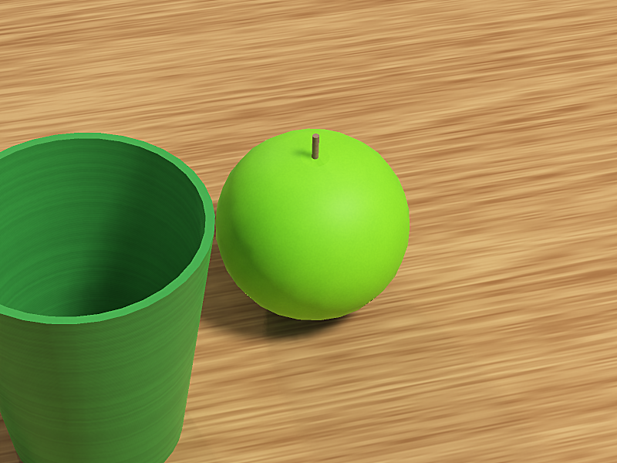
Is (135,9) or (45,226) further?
(135,9)

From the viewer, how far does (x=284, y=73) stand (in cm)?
71.6

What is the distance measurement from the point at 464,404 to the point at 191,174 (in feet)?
0.461

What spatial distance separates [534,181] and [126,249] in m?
0.198

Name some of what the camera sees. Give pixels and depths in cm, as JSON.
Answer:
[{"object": "cup", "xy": [94, 259], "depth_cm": 55.8}]

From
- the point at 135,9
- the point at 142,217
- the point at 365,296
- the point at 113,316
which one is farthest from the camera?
the point at 135,9

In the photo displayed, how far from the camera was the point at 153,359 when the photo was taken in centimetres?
49.8

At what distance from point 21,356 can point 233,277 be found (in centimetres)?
12.1

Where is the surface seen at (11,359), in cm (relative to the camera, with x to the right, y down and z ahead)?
(-9.2, 4.0, 48.9)

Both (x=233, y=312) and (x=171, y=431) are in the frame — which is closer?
(x=171, y=431)

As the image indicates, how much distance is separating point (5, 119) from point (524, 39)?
0.243m

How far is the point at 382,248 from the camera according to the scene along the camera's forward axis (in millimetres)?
571

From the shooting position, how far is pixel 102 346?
47.8 centimetres

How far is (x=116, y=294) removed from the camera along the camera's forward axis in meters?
0.566

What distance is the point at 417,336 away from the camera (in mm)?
601

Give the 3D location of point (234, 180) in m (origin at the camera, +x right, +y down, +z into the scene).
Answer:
(-0.027, -0.019, 0.580)

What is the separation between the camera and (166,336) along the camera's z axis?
0.493 m

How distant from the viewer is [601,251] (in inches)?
25.09
